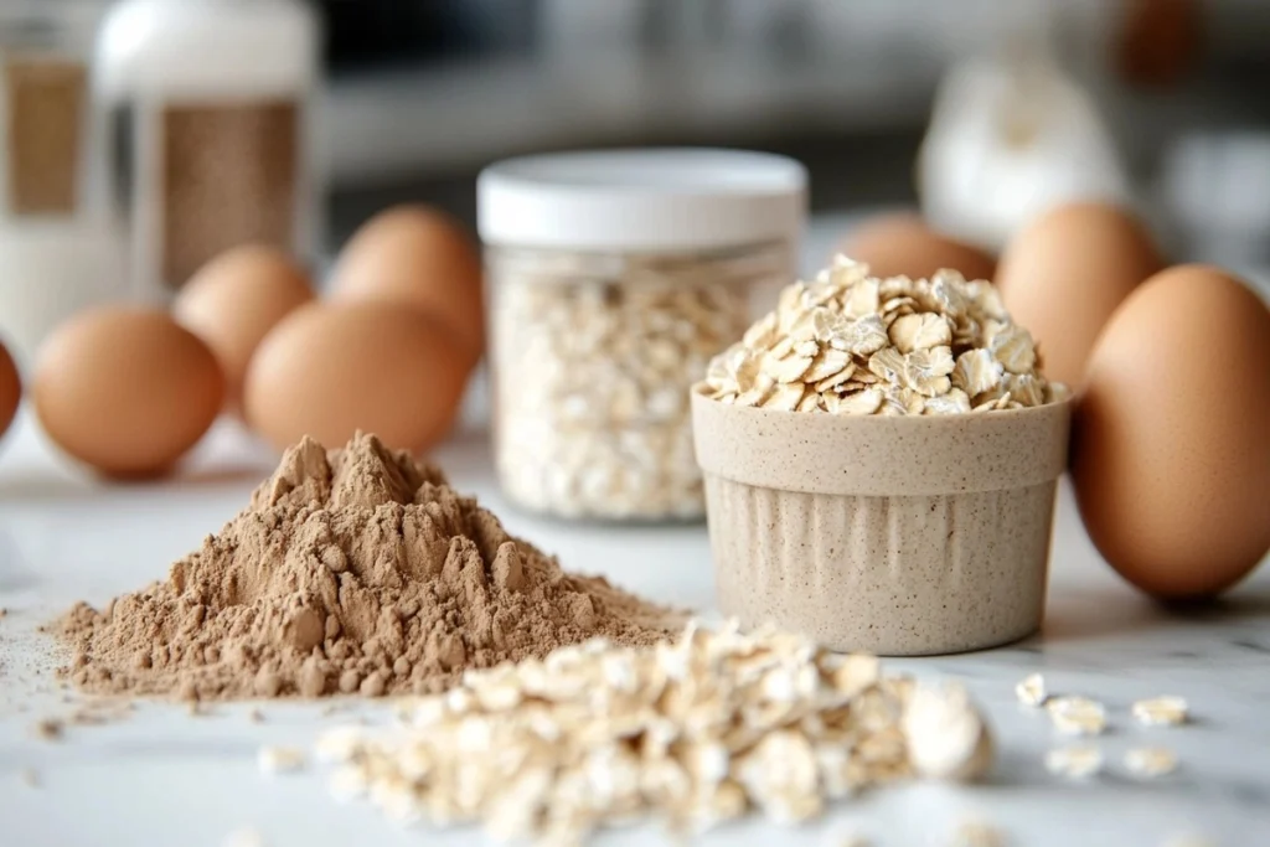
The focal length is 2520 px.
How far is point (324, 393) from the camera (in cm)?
56.2
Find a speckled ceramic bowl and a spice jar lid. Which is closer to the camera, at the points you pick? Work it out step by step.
Speckled ceramic bowl: at (883, 523), depth ≈ 43.9 cm
Spice jar lid: at (641, 199), depth ≈ 52.0 cm
Compare the depths: 43.9 < 52.0
Answer: speckled ceramic bowl
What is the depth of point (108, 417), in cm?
56.1
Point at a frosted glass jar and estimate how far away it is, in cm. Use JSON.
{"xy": [623, 315], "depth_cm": 52.7}
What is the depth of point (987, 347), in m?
0.448
